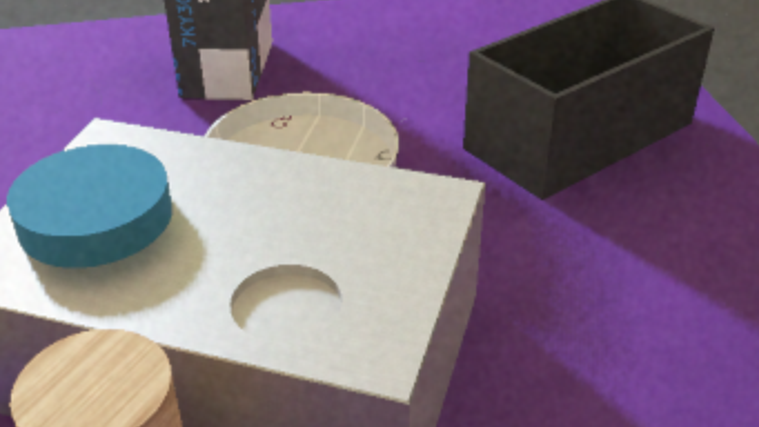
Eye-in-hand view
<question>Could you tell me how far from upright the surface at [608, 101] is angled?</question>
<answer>approx. 0°</answer>
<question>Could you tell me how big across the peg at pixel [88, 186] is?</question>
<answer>approx. 4.3 cm</answer>
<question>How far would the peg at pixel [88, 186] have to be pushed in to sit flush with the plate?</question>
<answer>approx. 1.1 cm</answer>
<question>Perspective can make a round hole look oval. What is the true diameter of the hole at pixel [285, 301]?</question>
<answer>approx. 2.8 cm</answer>
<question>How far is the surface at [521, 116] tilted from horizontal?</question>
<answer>approx. 90°</answer>
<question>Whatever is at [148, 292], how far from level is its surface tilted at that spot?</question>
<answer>approx. 0°</answer>
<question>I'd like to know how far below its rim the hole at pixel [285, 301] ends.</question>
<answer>approx. 0.3 cm</answer>
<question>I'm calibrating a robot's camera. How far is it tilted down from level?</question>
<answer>approx. 38°</answer>
